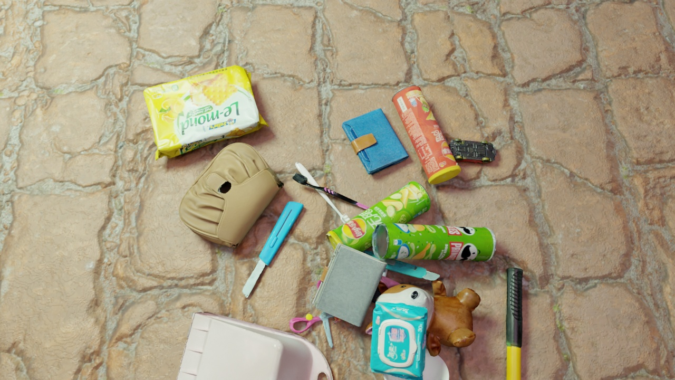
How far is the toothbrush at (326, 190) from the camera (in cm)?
101.3
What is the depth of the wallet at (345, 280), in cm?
91.6
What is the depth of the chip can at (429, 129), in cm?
105.1
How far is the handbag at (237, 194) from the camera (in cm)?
96.9
